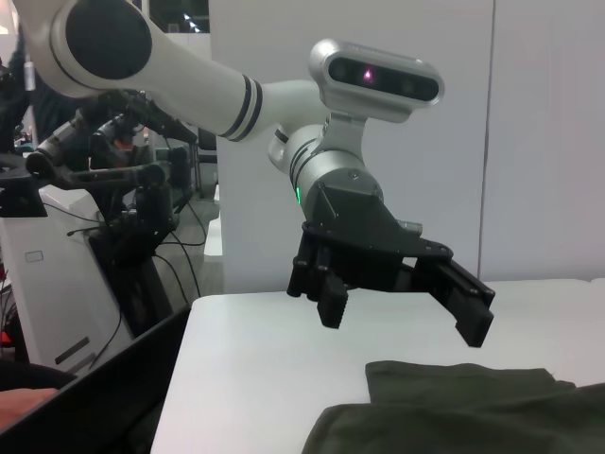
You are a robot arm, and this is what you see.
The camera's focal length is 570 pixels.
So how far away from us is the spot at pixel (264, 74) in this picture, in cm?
The depth is 78.0 centimeters.
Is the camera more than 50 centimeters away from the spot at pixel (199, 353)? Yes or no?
yes
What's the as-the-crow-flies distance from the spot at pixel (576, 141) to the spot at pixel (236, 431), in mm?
Best guess: 628 millimeters.
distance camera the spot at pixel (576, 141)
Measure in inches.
The camera is 32.5 inches from the spot at pixel (576, 141).
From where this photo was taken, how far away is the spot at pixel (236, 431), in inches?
The spot at pixel (236, 431) sits about 19.9 inches away.
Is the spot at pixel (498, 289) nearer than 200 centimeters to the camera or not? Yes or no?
yes
